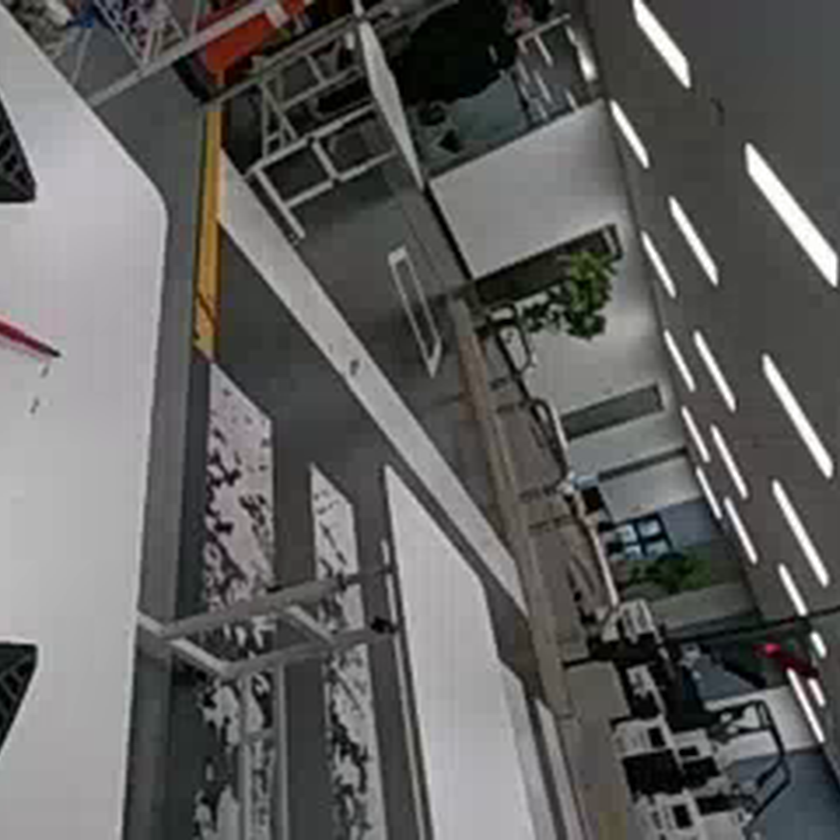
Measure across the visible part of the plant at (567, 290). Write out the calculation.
True size ≈ 92.0 cm
Opposite edges: (562, 331), (573, 252)
Size in the image = √((573 − 562)² + (331 − 252)²) = 80 px
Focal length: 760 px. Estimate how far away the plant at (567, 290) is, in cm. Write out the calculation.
Distance from the camera = focal length × true size ÷ size in the image = 760 × 92.0 ÷ 80 = 874.0 cm
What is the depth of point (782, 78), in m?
4.668
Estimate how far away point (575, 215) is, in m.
8.958
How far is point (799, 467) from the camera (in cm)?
680.7
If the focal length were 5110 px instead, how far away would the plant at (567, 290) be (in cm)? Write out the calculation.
Distance from the camera = focal length × true size ÷ size in the image = 5110 × 92.0 ÷ 80 = 5876.5 cm
